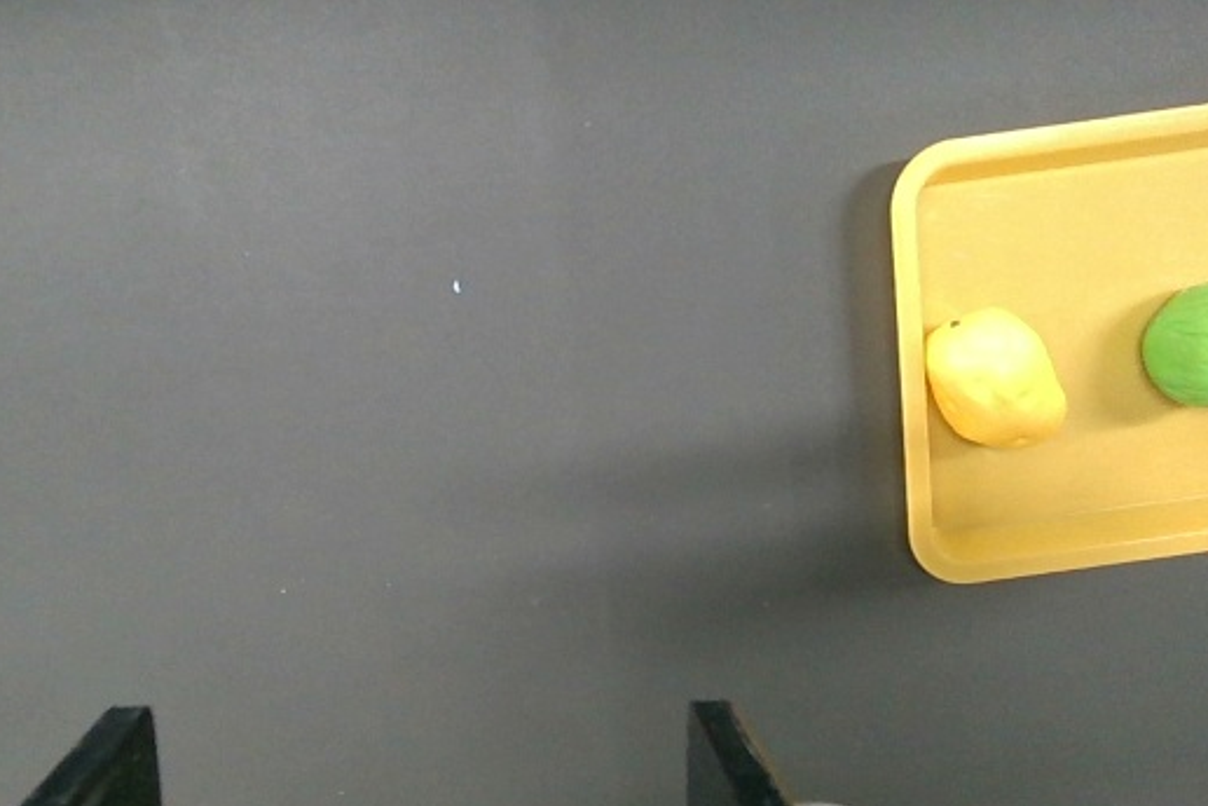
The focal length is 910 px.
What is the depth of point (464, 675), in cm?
58.6
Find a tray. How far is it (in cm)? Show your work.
Pixel: (916, 458)
Opposite edges: (1053, 128), (1079, 568)
Apparent size = sqrt((1079 - 1053)**2 + (568 - 128)**2) = 441 px
True size ~ 26.5 cm
Depth = focal length * true size / apparent size = 910 * 26.5 / 441 = 54.7 cm
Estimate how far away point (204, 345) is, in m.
0.548
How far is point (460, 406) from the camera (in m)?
0.556
